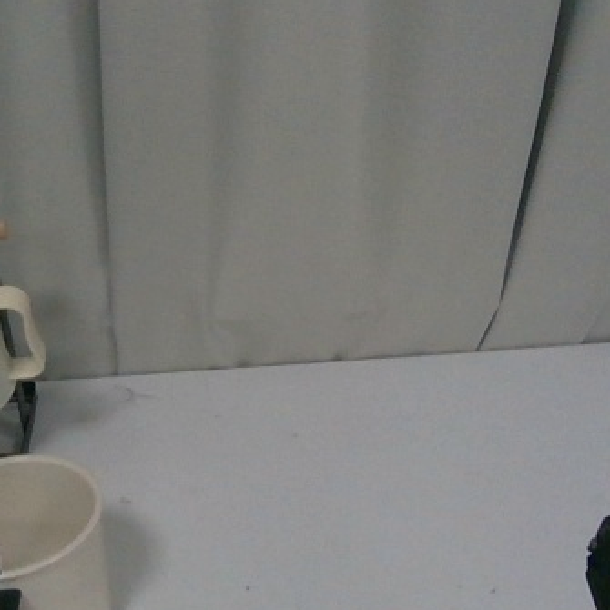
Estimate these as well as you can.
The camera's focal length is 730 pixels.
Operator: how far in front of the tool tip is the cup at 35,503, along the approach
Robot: 25.7 cm.
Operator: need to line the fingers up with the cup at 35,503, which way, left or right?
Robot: Left.
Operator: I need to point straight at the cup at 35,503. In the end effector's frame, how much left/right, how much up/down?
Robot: 10.8 cm to the left, then 20.6 cm down.
